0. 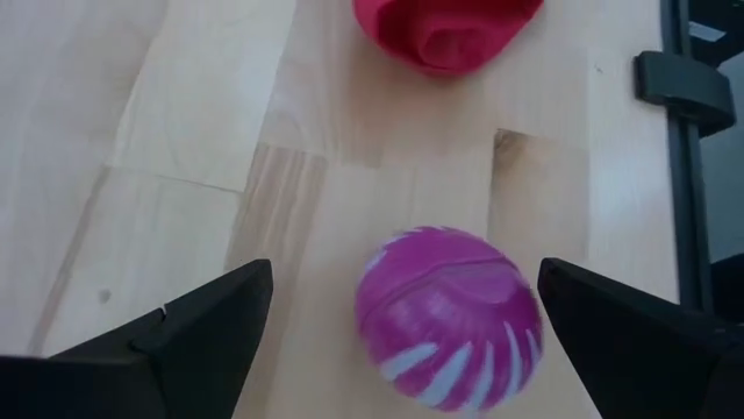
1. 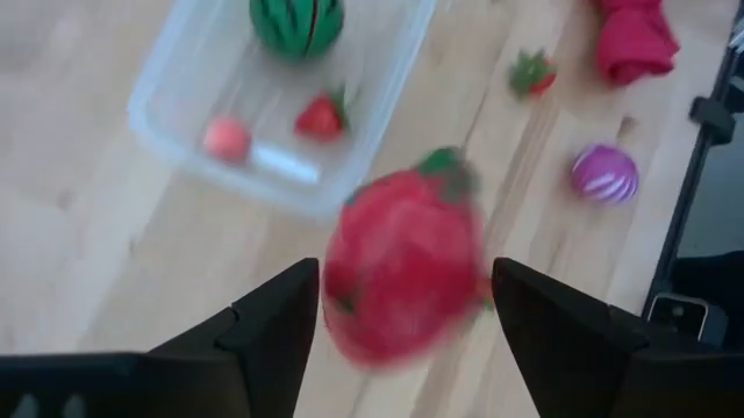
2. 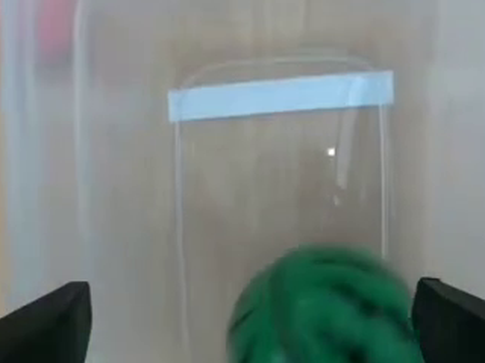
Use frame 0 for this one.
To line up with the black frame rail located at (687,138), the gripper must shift right.
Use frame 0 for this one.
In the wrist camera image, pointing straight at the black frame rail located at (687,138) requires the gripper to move up.
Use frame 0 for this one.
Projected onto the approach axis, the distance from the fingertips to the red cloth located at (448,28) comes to 1.6 in.
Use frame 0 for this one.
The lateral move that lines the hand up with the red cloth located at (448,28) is 0.6 in to the right.
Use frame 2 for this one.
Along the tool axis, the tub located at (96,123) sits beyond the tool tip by 3.9 in.
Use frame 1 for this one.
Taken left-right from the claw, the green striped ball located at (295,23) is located 2.4 in to the left.
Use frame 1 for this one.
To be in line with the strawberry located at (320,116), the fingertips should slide 1.9 in to the left.
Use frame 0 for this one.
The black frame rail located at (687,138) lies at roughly 7.3 in from the camera.
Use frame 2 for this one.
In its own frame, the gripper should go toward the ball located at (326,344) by 0.9 in to the right and 1.0 in down.
